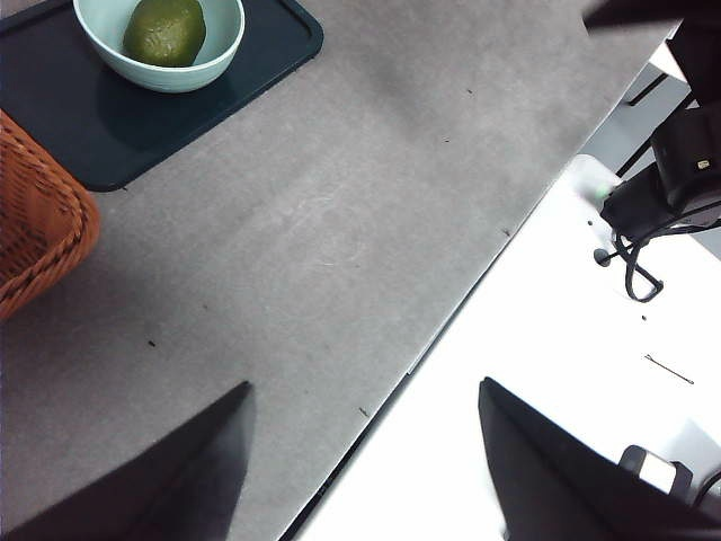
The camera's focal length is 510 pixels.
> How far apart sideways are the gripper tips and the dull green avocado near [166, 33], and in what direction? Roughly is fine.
Left by 16 centimetres
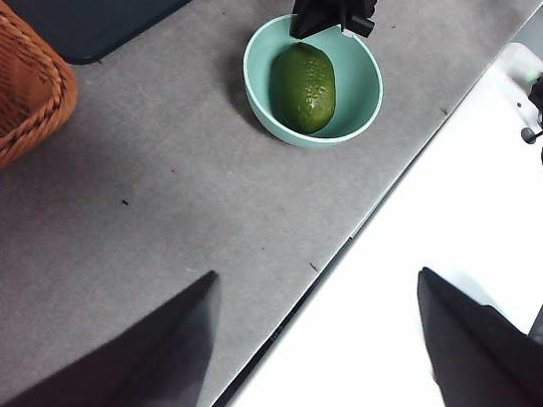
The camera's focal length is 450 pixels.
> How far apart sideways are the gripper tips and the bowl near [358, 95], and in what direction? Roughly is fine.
Right by 3 centimetres
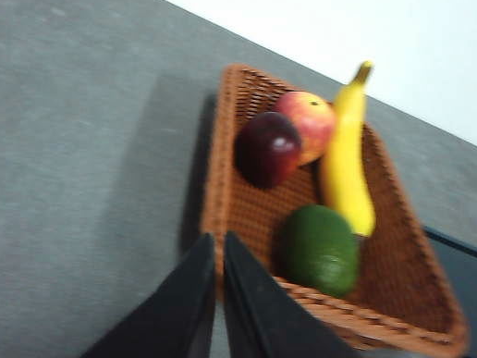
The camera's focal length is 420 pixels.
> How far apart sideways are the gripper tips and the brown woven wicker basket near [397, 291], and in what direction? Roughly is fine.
Right by 14 centimetres
